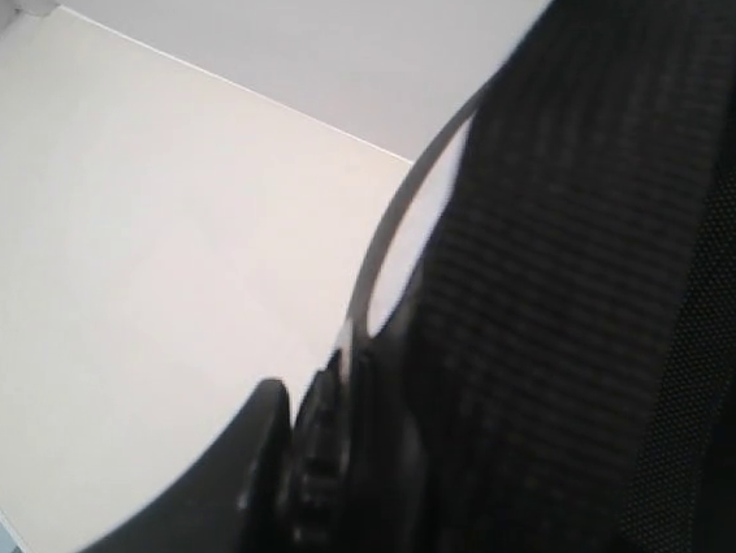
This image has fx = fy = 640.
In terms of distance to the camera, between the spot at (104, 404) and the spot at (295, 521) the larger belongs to the spot at (104, 404).
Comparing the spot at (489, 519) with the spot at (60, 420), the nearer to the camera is the spot at (489, 519).
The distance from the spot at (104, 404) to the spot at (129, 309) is 13.9 centimetres.
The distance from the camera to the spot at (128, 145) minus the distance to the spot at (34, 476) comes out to 15.5 centimetres.
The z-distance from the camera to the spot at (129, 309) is 95.8 centimetres.
